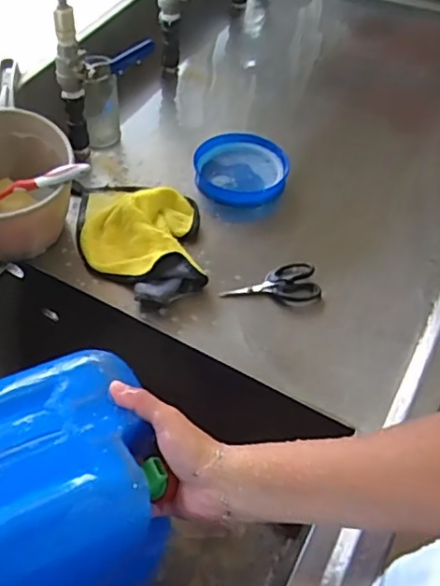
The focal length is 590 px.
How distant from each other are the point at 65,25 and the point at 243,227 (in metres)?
0.32

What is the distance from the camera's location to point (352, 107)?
946 mm

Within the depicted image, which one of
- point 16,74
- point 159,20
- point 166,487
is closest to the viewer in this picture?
point 166,487

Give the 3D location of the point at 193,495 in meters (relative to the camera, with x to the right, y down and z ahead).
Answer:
(-0.023, 0.157, 0.461)

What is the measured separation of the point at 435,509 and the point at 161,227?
414mm

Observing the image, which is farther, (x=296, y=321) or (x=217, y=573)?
(x=217, y=573)

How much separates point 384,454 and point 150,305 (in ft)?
0.99

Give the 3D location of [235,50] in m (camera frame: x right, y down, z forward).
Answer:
(0.024, -0.474, 1.166)

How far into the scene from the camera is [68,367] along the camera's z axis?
504 mm

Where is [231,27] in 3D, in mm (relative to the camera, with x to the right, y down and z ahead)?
(15, -499, 1119)

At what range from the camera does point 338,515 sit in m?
0.44

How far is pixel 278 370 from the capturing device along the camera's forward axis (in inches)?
24.30

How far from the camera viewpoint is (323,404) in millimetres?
595

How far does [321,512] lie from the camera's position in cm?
44.4

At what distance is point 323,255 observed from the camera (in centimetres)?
71.6

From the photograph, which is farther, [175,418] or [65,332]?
[65,332]

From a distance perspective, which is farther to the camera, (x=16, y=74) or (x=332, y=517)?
(x=16, y=74)

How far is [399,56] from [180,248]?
1.975 feet

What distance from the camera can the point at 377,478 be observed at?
431 millimetres

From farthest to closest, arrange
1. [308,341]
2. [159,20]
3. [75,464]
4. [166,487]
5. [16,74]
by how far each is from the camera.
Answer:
[159,20], [16,74], [308,341], [166,487], [75,464]

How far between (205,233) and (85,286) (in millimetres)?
164

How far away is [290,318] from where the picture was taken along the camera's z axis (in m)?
0.66

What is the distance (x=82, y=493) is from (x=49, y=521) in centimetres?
3.1
